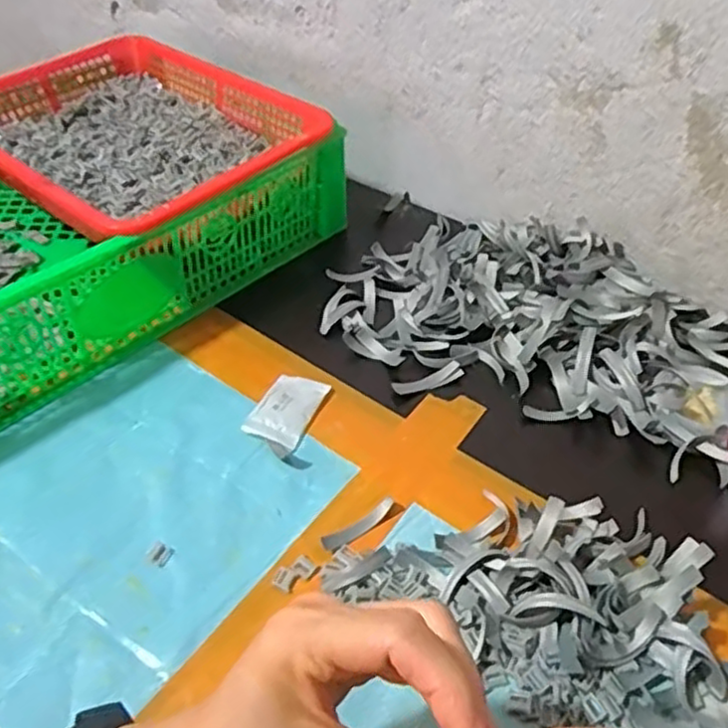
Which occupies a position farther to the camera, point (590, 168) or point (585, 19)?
point (590, 168)

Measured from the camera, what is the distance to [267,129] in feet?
2.14

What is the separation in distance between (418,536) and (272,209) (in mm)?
318

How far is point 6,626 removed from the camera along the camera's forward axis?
38.0cm

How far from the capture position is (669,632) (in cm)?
36.4

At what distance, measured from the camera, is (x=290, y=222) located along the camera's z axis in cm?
63.1

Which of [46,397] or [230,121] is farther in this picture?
[230,121]

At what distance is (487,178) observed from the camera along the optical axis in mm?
660

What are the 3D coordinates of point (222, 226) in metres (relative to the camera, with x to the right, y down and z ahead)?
(-0.114, -0.110, 0.564)

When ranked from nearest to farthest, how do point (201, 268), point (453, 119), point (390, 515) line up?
point (390, 515) < point (201, 268) < point (453, 119)

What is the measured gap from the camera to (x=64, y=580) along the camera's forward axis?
0.40 metres

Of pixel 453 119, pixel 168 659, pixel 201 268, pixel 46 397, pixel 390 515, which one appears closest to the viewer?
pixel 168 659

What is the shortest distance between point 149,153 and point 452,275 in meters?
0.30

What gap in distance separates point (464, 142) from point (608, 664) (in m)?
0.47

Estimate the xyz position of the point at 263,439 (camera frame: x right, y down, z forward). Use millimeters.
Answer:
(-68, 51, 477)

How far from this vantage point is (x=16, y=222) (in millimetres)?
644

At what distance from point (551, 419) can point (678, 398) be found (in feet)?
0.30

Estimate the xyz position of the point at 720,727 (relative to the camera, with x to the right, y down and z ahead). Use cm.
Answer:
(17.7, 18.0, 34.6)

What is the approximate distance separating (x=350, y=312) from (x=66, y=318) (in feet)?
0.70

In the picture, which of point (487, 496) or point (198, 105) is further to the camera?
point (198, 105)

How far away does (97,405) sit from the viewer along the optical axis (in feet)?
1.65

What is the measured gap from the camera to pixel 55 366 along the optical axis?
509 mm

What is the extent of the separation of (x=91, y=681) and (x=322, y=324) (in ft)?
0.99
